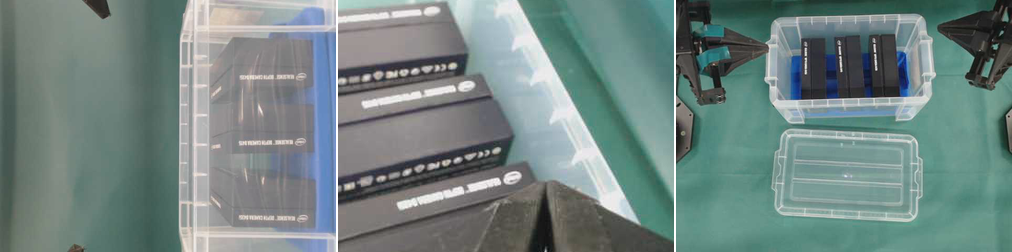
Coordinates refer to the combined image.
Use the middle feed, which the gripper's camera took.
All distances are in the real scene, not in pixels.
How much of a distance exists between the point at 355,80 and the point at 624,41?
291mm

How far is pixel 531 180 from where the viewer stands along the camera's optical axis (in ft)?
1.193

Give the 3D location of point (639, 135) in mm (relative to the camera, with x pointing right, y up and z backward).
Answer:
(125, -9, -553)

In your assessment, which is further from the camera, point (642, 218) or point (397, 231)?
point (642, 218)

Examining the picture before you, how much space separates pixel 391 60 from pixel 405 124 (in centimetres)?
5.6

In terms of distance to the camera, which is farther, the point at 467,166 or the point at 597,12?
the point at 597,12

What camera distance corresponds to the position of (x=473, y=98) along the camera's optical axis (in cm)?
39.6

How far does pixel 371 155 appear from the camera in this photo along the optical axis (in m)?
0.351

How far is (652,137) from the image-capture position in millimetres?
545

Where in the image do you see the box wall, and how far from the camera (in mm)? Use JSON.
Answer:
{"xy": [535, 73], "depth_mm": 364}

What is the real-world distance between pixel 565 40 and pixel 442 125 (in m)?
0.285

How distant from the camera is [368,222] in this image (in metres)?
0.324

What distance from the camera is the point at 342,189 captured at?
347mm

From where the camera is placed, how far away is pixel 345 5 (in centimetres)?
47.1

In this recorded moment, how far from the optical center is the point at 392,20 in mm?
425

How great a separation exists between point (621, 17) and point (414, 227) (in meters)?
0.355

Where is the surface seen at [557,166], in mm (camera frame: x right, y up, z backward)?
(31, -24, -357)
